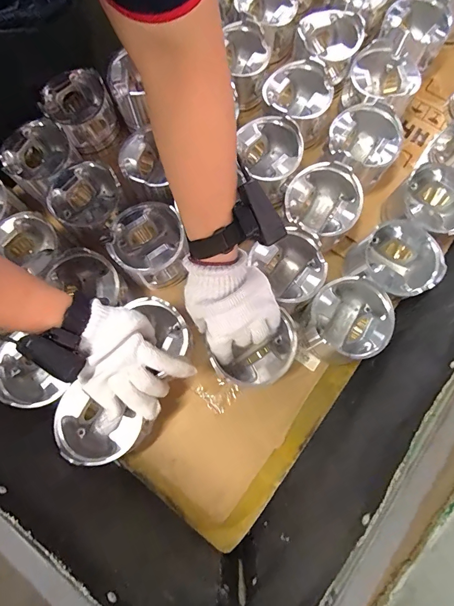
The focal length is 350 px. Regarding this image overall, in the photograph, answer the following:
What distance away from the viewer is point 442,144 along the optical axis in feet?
1.893

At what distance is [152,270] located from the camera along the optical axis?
0.513 metres

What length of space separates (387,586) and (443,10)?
3.780 ft

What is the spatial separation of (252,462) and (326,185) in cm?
43.7

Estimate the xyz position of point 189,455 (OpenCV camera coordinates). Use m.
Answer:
(-0.054, 0.220, 0.501)

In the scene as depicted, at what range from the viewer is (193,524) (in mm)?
482

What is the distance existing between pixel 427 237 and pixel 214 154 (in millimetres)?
355

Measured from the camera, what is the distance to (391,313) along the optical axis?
0.478 metres

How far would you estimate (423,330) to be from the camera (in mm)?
490

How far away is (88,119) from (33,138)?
95mm

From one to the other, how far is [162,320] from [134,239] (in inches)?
5.31

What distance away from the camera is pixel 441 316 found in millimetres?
487

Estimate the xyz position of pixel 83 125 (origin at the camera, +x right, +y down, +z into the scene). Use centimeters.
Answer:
(-24.2, -30.0, 58.8)

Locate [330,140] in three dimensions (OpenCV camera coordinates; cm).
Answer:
(16.2, -25.3, 54.1)

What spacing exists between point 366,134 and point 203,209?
38.4 cm

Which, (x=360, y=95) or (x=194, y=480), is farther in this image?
(x=360, y=95)

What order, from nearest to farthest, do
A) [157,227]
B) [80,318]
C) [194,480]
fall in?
[80,318]
[194,480]
[157,227]

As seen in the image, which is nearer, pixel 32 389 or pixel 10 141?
pixel 32 389

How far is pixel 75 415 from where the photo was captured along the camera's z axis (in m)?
0.455

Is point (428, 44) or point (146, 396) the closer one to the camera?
point (146, 396)

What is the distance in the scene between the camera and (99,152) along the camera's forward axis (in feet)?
2.133

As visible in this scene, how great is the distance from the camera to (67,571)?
0.268 meters

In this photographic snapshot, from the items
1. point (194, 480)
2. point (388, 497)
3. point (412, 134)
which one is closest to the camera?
point (388, 497)
